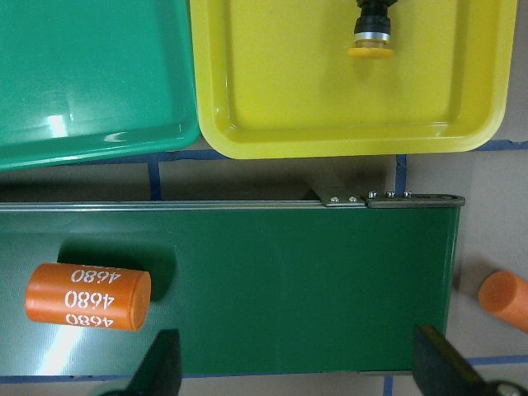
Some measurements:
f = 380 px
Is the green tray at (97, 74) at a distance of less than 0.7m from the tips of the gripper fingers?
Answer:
yep
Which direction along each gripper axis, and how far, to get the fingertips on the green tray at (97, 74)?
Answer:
0.162m left / 0.147m up / 0.198m forward
